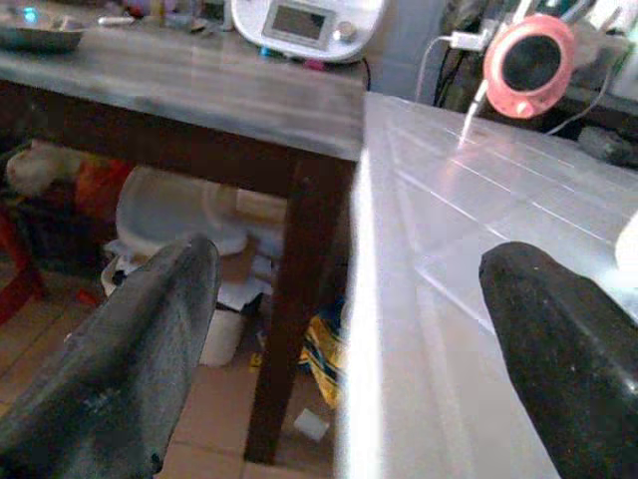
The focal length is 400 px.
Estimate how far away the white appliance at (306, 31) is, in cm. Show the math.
Physical size: about 24.8 cm
Edges: (239, 31), (374, 31)
Size in pixels = 374 - 239 = 135 px
Distance from the camera = focal length * physical size / size in pixels = 400 * 24.8 / 135 = 73.5 cm
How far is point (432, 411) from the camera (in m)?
0.148
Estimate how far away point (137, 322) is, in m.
0.064
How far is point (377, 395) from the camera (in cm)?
15.6
